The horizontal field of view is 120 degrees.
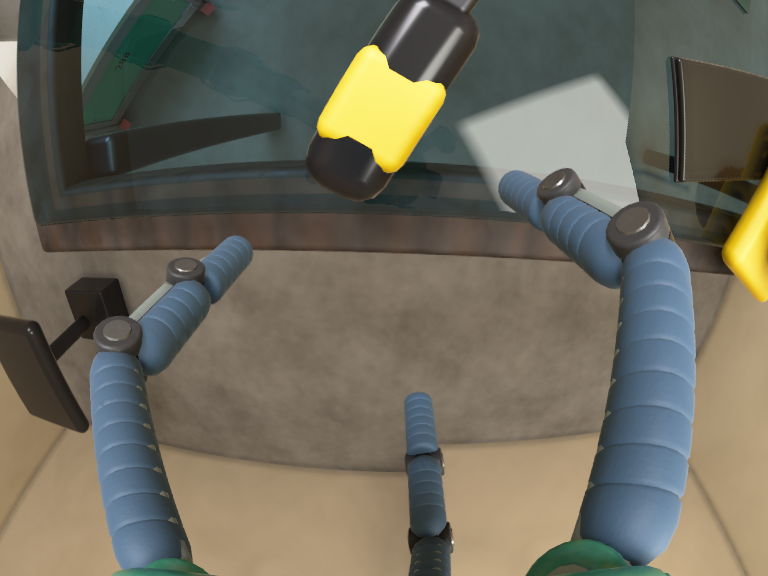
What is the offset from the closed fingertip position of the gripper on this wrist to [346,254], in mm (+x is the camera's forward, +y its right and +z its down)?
(909, -113, -100)

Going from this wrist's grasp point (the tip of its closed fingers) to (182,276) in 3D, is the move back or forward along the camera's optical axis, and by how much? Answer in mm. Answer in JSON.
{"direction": "back", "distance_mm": 55}

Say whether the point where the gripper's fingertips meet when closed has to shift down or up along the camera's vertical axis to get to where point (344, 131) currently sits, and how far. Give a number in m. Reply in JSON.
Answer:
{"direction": "up", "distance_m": 0.080}

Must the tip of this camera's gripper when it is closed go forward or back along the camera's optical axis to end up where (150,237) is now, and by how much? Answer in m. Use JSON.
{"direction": "forward", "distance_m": 0.115}

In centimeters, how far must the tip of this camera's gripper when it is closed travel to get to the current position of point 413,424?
6.9

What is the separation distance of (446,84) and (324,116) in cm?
6.5

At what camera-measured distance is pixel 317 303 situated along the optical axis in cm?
115.4

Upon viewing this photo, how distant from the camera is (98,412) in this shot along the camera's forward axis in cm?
6.1

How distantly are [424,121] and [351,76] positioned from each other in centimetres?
4.3

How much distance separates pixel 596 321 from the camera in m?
1.181

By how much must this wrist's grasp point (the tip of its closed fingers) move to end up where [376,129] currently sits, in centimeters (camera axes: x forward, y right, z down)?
(0.5, -0.6, -8.0)

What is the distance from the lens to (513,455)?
140.3 cm

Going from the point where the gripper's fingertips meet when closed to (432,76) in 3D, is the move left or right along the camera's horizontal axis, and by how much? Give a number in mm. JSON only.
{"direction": "right", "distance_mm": 21}

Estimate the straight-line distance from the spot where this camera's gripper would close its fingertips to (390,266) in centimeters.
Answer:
92.8

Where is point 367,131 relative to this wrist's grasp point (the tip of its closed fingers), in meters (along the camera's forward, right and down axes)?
(0.005, -0.011, -0.080)

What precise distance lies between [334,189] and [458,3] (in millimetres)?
120

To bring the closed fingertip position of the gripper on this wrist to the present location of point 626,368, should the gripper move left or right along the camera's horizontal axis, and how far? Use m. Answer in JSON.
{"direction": "right", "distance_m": 0.036}

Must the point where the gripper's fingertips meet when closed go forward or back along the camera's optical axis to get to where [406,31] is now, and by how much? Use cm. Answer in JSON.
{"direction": "back", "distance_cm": 1.8}

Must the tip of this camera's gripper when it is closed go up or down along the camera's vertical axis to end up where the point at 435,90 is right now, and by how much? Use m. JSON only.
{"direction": "up", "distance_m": 0.099}

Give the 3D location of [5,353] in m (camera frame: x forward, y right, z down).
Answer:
(0.679, -1.161, 0.201)
